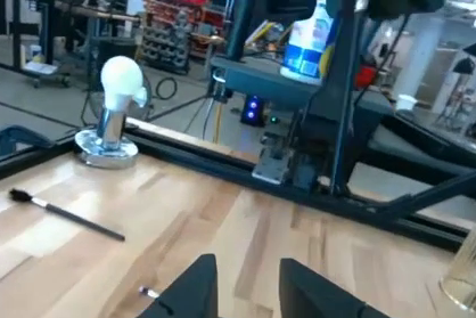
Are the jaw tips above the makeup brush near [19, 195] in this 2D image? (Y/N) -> N.
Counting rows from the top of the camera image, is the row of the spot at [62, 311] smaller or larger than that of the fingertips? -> The row number is larger for the spot at [62, 311].
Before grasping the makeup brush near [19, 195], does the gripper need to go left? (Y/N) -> Y
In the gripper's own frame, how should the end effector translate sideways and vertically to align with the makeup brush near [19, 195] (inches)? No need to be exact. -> Move 10 in left and 3 in down.
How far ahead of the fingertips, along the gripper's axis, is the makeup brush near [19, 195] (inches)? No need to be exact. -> The makeup brush near [19, 195]: 12 in.
